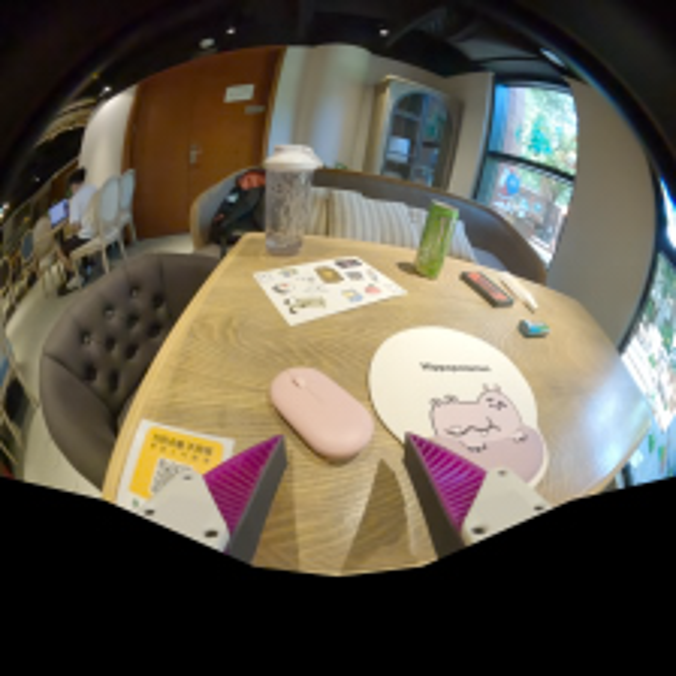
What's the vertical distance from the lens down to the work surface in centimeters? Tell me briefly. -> The camera is 20.6 cm above the work surface.
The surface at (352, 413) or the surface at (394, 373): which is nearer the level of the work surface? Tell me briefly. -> Of the surface at (352, 413) and the surface at (394, 373), the surface at (394, 373) is lower.
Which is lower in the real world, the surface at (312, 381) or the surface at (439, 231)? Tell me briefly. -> Of the surface at (312, 381) and the surface at (439, 231), the surface at (312, 381) is lower.
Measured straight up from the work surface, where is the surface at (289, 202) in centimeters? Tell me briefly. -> Measured up from the work surface, the surface at (289, 202) is at 10.9 cm.
